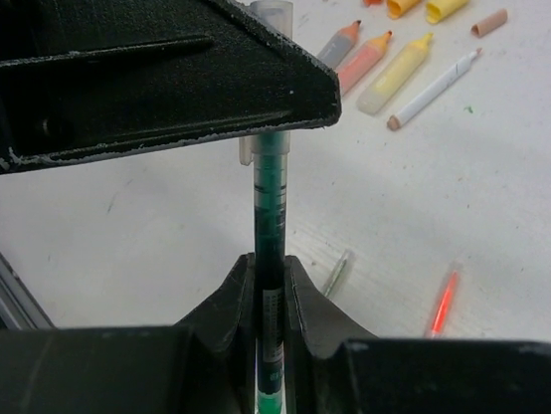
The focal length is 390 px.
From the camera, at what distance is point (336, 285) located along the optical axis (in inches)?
11.87

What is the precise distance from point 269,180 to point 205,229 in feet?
0.856

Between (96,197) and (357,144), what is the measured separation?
282 mm

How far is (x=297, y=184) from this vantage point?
35.3cm

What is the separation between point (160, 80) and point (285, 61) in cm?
3.0

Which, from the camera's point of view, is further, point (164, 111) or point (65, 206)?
point (65, 206)

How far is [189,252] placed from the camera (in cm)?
35.6

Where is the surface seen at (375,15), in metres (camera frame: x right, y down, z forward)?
(0.107, -0.206, 0.417)

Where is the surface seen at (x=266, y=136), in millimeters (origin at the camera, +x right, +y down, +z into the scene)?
(-3, -19, 105)

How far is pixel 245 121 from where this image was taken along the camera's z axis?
0.310 feet

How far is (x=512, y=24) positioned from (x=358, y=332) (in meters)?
0.396

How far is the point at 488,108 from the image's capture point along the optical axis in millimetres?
328

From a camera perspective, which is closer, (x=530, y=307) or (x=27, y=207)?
(x=530, y=307)

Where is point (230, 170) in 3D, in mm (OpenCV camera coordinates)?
(-44, -36, 383)

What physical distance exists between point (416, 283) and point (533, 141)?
0.481ft

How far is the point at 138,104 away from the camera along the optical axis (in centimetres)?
9.3

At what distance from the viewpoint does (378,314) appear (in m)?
0.282

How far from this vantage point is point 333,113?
0.319 feet

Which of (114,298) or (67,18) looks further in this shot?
(114,298)

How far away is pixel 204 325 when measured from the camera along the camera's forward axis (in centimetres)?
8.3

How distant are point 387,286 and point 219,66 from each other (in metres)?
0.238

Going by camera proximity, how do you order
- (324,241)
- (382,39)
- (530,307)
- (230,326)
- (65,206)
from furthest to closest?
(65,206) → (382,39) → (324,241) → (530,307) → (230,326)

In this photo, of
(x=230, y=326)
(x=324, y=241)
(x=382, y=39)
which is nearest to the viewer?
(x=230, y=326)
